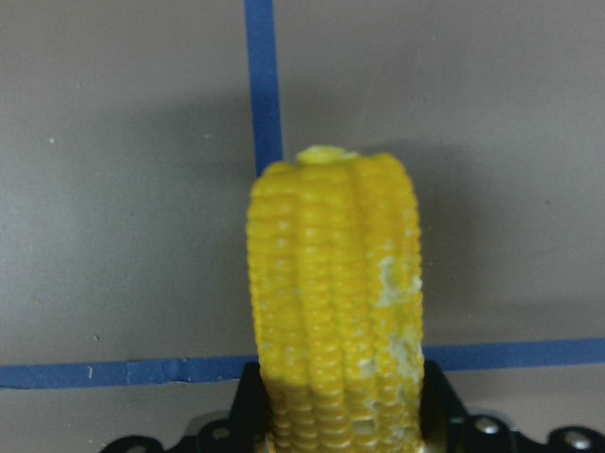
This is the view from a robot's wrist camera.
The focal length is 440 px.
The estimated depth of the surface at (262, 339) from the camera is 12.4 centimeters.
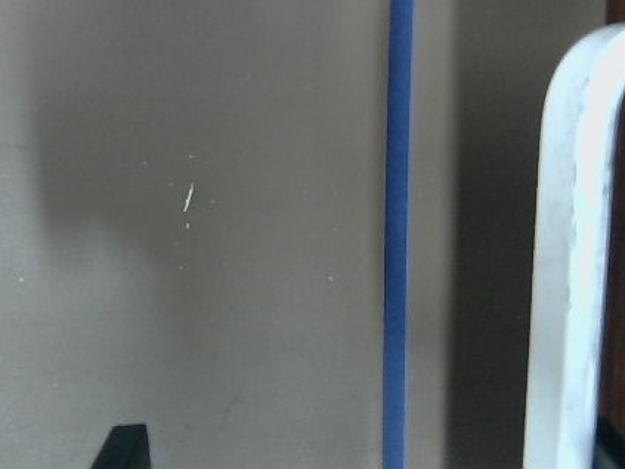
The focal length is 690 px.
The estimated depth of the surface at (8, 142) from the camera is 23.4 centimeters.
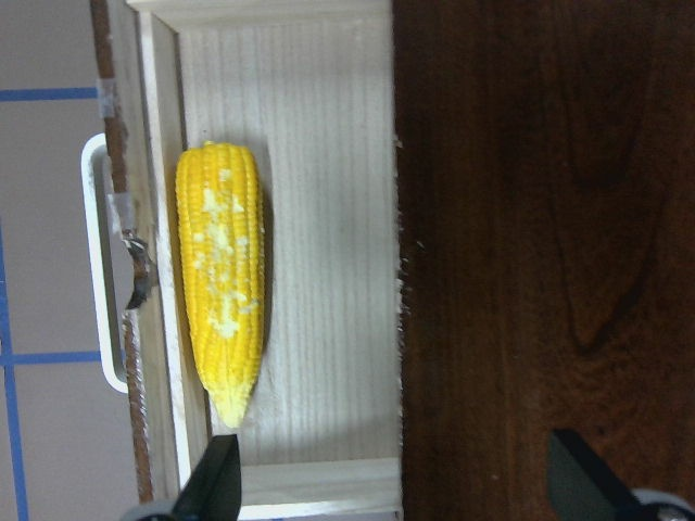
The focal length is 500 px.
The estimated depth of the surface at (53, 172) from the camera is 45.1 centimeters.
